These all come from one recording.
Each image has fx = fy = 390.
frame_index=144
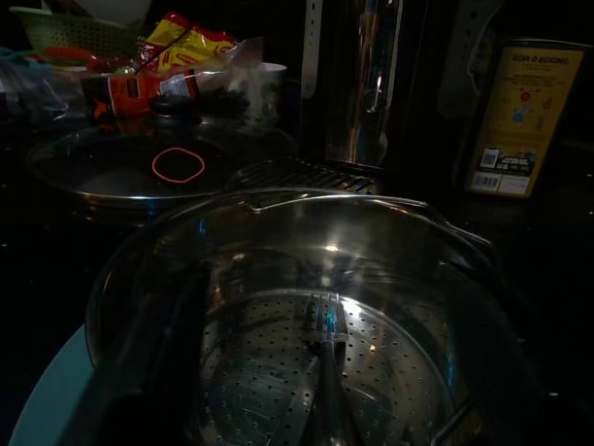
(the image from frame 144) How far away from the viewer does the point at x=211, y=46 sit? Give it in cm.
56.8cm.
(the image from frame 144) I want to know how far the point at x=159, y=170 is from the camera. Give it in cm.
34.9cm.
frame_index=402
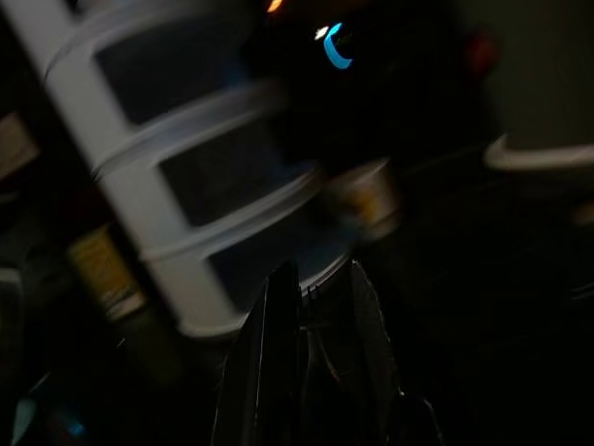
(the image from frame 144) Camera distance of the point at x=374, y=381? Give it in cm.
16.9cm.
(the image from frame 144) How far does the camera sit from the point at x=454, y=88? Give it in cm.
29.7cm.
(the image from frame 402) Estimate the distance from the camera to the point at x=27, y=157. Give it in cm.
70.1cm.
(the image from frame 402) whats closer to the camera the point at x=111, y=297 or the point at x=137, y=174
The point at x=137, y=174.
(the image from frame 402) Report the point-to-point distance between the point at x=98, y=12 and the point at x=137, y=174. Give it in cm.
13.8cm.
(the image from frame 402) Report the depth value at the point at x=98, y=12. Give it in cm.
32.3cm.
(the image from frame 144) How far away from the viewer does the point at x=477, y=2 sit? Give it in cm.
27.2cm.
